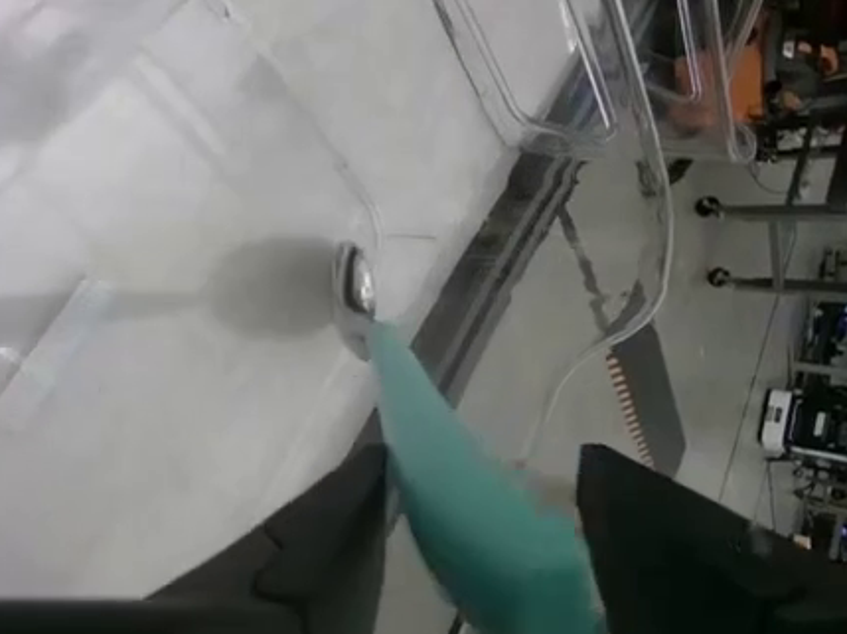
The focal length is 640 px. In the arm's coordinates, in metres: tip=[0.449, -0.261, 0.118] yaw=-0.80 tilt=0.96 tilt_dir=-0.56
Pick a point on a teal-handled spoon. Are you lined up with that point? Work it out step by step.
Teal-handled spoon: at (474, 516)
Where the gripper would land if it went straight down: (463, 463)
Offset right in the image ≈ -0.011 m
Offset up in the image ≈ -0.004 m
Image right, in the arm's axes = (cos(yaw), sin(yaw)) = (cos(-0.80), sin(-0.80)) = (0.697, -0.717)
Image up, in the arm's axes = (-sin(yaw), cos(yaw)) = (0.717, 0.697)
Move = offset right × image right + offset up × image up = -0.011 × (0.697, -0.717) + (-0.004) × (0.717, 0.697) = (-0.011, 0.005) m
Target = tip + move = (0.449, -0.261) + (-0.011, 0.005) = (0.438, -0.256) m
Length of the move = √((-0.011)² + 0.005²) = 0.012 m
Lined up (within 0.02 m)? 0.012 < 0.02, so yes
